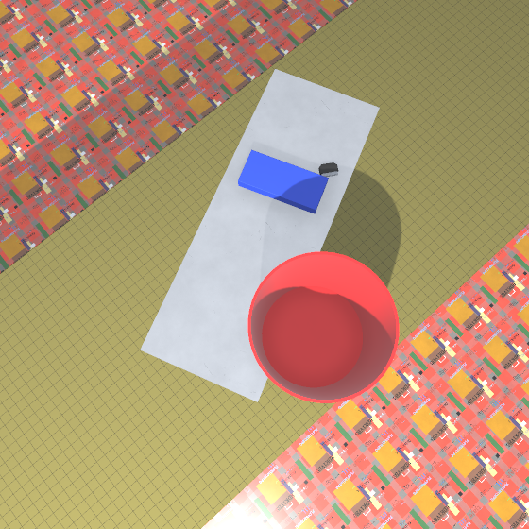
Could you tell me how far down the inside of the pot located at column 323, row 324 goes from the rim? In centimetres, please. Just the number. 18
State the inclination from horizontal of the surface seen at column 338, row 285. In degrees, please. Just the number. 82
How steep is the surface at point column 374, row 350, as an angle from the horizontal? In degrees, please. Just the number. 84
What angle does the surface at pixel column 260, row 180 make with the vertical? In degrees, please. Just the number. 90
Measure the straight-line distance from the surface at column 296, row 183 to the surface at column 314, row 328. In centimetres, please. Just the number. 29
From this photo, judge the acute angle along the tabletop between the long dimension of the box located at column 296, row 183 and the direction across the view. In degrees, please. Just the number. 22
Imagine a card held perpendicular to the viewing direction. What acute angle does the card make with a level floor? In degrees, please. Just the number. 14
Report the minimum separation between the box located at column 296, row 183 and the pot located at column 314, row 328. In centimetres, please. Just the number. 14
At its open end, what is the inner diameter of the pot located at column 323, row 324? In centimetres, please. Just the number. 23
